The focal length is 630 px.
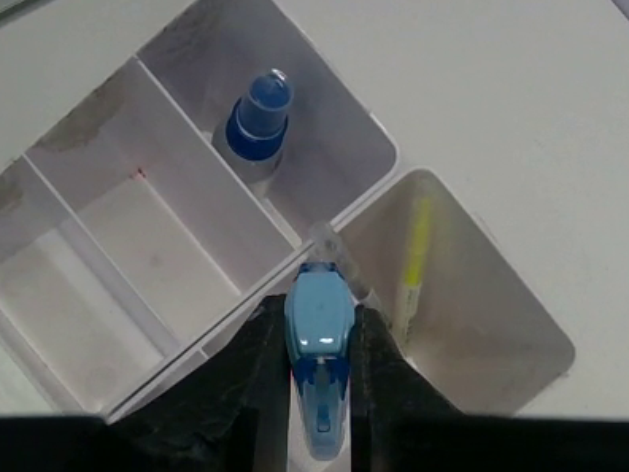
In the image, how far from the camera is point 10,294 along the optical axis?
0.300 metres

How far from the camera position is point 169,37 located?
0.776ft

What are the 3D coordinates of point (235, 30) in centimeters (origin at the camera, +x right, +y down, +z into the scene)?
(-3.0, -8.0, 24.7)

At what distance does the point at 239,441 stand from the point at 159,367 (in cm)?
16.3

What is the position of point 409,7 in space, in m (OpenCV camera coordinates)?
(0.063, -0.151, 0.412)

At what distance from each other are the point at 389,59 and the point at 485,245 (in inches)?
8.12

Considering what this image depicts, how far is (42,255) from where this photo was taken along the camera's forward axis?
30.8 centimetres

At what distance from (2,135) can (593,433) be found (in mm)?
343

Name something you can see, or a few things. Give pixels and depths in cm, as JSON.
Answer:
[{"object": "yellow pen", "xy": [415, 245], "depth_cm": 24.2}, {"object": "blue marker", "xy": [320, 340], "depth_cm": 12.6}, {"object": "blue-capped bottle", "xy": [259, 121], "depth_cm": 22.6}, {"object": "white four-compartment organizer", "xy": [78, 324], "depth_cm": 30.4}]

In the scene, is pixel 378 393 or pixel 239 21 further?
pixel 239 21

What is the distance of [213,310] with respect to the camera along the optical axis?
32.2 cm

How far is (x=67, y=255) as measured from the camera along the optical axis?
31.1cm

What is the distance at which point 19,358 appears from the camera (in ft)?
0.968

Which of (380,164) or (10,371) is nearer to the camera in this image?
(380,164)

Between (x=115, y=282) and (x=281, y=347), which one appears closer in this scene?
(x=281, y=347)

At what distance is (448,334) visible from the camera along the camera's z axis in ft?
0.890

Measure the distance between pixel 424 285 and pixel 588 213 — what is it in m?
0.202

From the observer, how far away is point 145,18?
0.362 m
